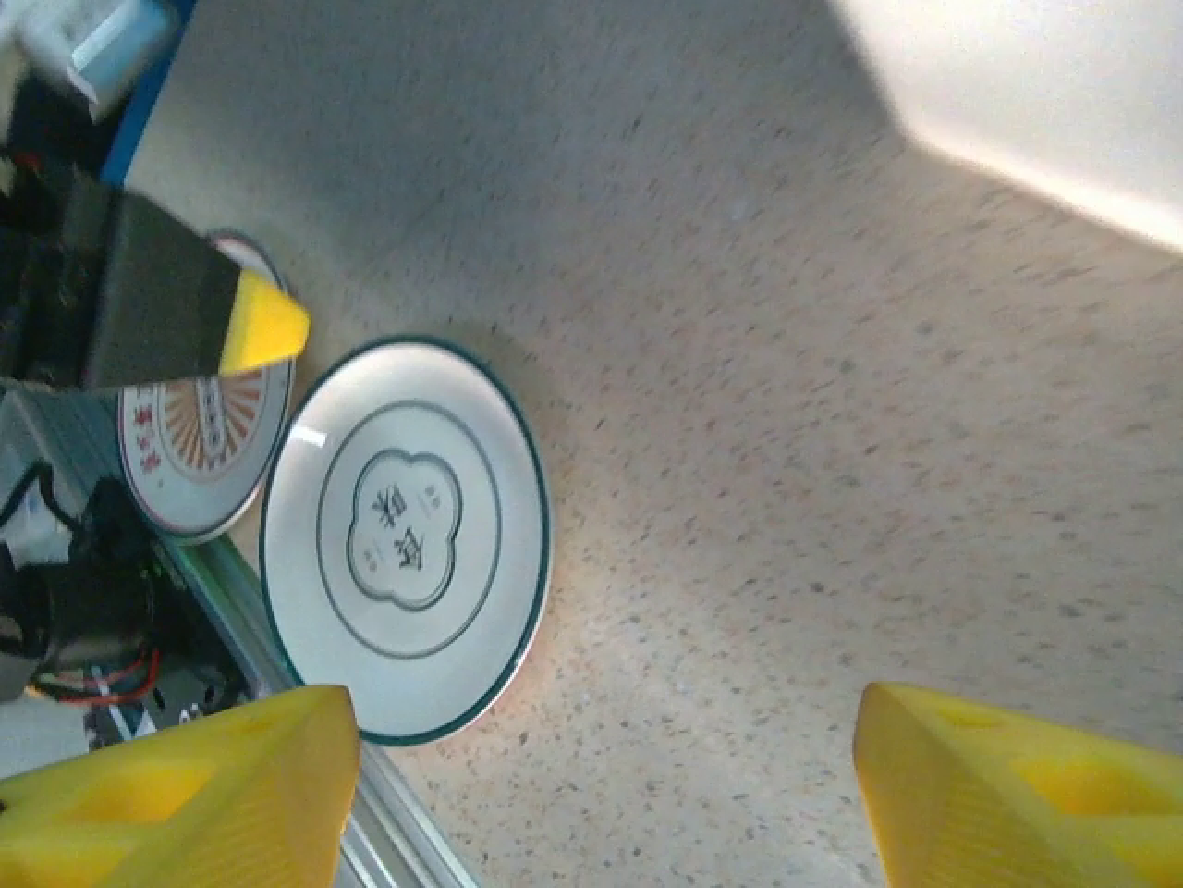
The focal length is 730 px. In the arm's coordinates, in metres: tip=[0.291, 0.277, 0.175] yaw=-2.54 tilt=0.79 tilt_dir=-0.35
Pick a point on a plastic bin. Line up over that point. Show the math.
Plastic bin: at (1036, 95)
Where the gripper would land: (861, 625)
Offset right in the image ≈ 0.059 m
Offset up in the image ≈ 0.117 m
Image right, in the arm's axes = (cos(yaw), sin(yaw)) = (cos(-2.54), sin(-2.54)) = (-0.824, -0.566)
Image up, in the arm's axes = (-sin(yaw), cos(yaw)) = (0.566, -0.824)
Move = offset right * image right + offset up * image up = 0.059 * (-0.824, -0.566) + 0.117 * (0.566, -0.824) = (0.018, -0.130) m
Goal = tip + move = (0.291, 0.277) + (0.018, -0.130) = (0.309, 0.147) m
Distance to move = sqrt(0.018^2 + (-0.130)^2) = 0.131 m
Lined up to begin with (within 0.02 m)? 0.131 >= 0.02, so no
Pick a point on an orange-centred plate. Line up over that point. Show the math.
Orange-centred plate: at (206, 435)
Where the gripper would land: (861, 625)
Offset right in the image ≈ -0.363 m
Offset up in the image ≈ 0.098 m
Image right, in the arm's axes = (cos(yaw), sin(yaw)) = (cos(-2.54), sin(-2.54)) = (-0.824, -0.566)
Image up, in the arm's axes = (-sin(yaw), cos(yaw)) = (0.566, -0.824)
Move = offset right * image right + offset up * image up = -0.363 * (-0.824, -0.566) + 0.098 * (0.566, -0.824) = (0.355, 0.125) m
Goal = tip + move = (0.291, 0.277) + (0.355, 0.125) = (0.646, 0.402) m
Distance to move = sqrt(0.355^2 + 0.125^2) = 0.376 m
Lined up to begin with (within 0.02 m)? 0.376 >= 0.02, so no
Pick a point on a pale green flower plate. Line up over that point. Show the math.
Pale green flower plate: at (409, 537)
Where the gripper would land: (861, 625)
Offset right in the image ≈ -0.194 m
Offset up in the image ≈ 0.034 m
Image right, in the arm's axes = (cos(yaw), sin(yaw)) = (cos(-2.54), sin(-2.54)) = (-0.824, -0.566)
Image up, in the arm's axes = (-sin(yaw), cos(yaw)) = (0.566, -0.824)
Move = offset right * image right + offset up * image up = -0.194 * (-0.824, -0.566) + 0.034 * (0.566, -0.824) = (0.179, 0.082) m
Goal = tip + move = (0.291, 0.277) + (0.179, 0.082) = (0.470, 0.359) m
Distance to move = sqrt(0.179^2 + 0.082^2) = 0.197 m
Lined up to begin with (within 0.02 m)? 0.197 >= 0.02, so no
